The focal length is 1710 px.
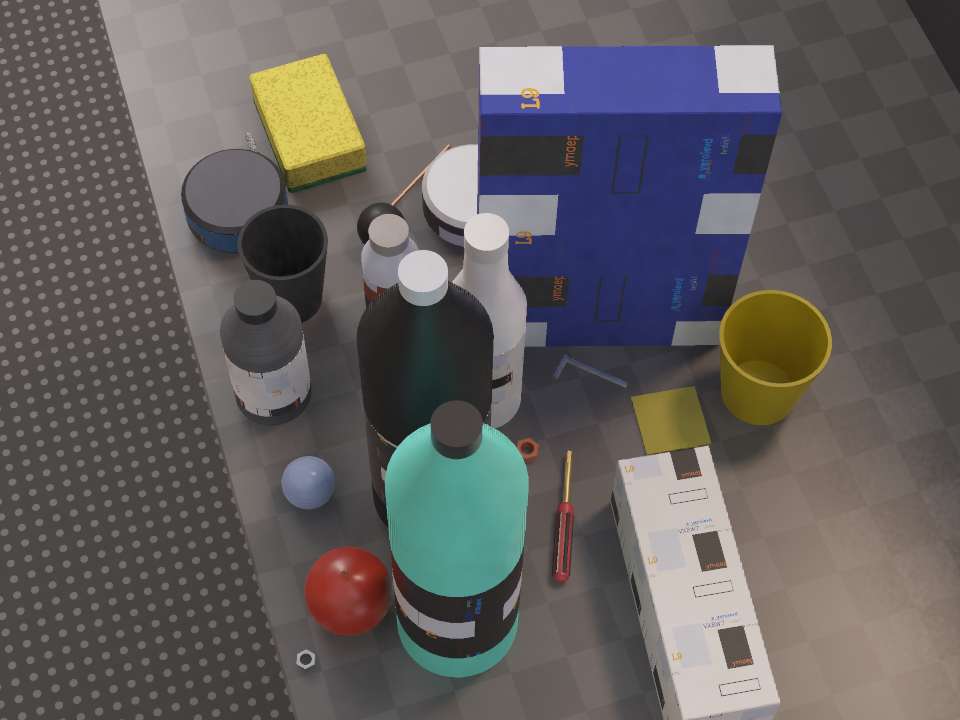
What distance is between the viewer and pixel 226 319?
124.4cm

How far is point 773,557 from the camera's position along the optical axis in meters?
1.27

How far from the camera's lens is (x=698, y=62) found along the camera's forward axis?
1.12 meters

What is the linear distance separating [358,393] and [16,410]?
0.94 m

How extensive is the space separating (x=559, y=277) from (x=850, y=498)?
279 millimetres

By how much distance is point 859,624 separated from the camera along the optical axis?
49.09 inches

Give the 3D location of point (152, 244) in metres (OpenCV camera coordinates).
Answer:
(-0.435, -0.153, 2.268)

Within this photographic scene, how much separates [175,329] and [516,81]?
1.18 m

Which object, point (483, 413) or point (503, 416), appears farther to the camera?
point (503, 416)

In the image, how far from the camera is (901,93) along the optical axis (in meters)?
1.49

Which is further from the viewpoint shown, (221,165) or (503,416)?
(221,165)

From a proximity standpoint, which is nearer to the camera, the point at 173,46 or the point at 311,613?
the point at 311,613

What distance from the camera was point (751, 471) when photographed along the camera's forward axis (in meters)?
1.31

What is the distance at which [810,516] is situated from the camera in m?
1.29

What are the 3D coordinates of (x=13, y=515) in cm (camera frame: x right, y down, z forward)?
(-56.6, 18.9, 207.3)

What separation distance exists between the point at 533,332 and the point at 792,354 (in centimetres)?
20.2

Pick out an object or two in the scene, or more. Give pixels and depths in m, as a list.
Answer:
- nut (303, 655): 1.227 m
- bottle (457, 540): 1.018 m

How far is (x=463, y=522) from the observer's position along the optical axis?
1011 millimetres
